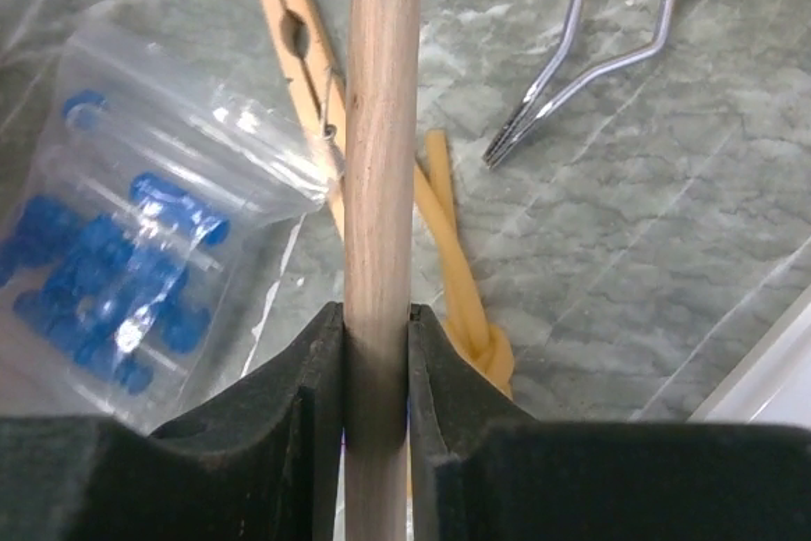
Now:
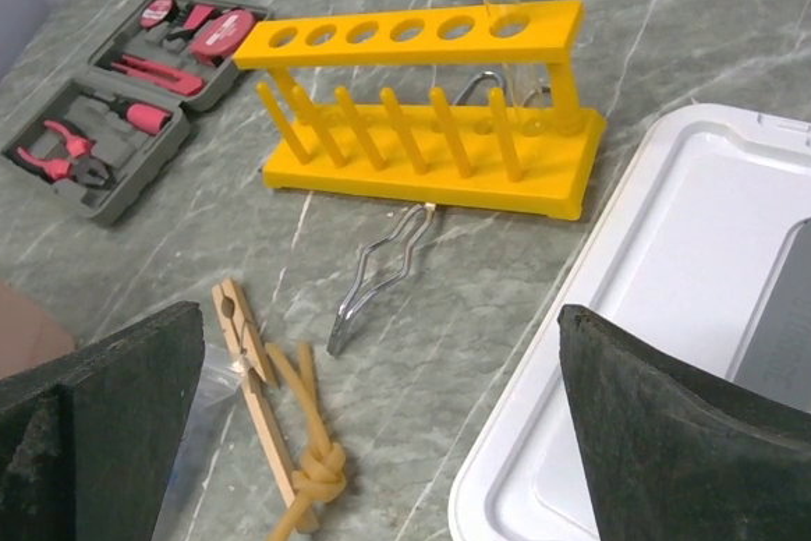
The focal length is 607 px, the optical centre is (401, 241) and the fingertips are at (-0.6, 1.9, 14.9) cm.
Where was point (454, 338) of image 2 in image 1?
[715, 185]
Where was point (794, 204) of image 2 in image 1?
out of view
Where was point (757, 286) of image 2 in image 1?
out of view
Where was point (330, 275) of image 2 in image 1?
[490, 7]
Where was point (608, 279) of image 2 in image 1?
out of view
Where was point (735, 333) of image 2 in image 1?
out of view
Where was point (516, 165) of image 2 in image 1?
out of view
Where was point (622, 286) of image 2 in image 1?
out of view
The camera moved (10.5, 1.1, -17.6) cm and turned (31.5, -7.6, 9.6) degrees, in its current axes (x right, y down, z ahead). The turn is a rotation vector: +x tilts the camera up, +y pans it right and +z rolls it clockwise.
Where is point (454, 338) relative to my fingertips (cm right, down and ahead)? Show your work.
Same point in image 1: (715, 185)
Lens distortion: small
Corrected for the turn = (715, 185) rotated by (-31.5, 7.6, -9.6) degrees = (874, 476)
Shift in x = 874 - 454 = 420 px
Pixels from centre = 874 - 401 = 473 px
Depth = (focal length * move right - pixels from centre * move ahead) / shift = (607 * 10.5 - 473 * (-17.6)) / 420 = (6373.5 - (-8324.8)) / 420 = 14698.3 / 420 = 35.0 cm
Right of the camera = (x - centre x) * depth / focal length = (454 - 401) * 35.0 / 607 = 3.1 cm
Down from the camera = (y - centre y) * depth / focal length = (338 - 241) * 35.0 / 607 = 5.6 cm
Offset = (right, down, depth) - fingertips = (3.1, 5.6, 35.0) - (-0.6, 1.9, 14.9) = (3.7, 3.7, 20.1) cm
Would closing now pinch that exact spot? no
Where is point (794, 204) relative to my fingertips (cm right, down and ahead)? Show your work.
Same point in image 1: out of view, so can't triangulate
Estimated depth ≈ 30.9 cm
Right of the camera ≈ 20.3 cm
Down from the camera ≈ -1.9 cm
Offset = (right, down, depth) - fingertips = (20.3, -1.9, 30.9) - (-0.6, 1.9, 14.9) = (20.9, -3.8, 16.0) cm
Would closing now pinch that exact spot? no
